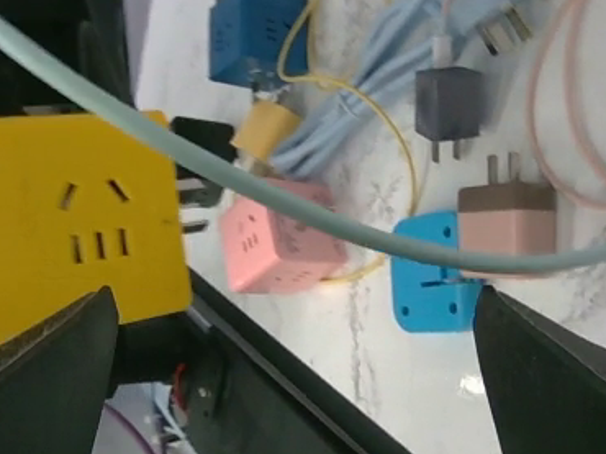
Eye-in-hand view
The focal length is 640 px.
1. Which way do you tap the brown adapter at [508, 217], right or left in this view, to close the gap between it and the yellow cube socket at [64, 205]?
left
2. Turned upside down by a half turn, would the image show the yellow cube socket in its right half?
yes
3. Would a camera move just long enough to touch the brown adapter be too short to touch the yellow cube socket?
no
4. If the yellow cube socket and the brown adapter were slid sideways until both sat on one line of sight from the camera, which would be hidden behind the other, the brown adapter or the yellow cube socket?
the brown adapter
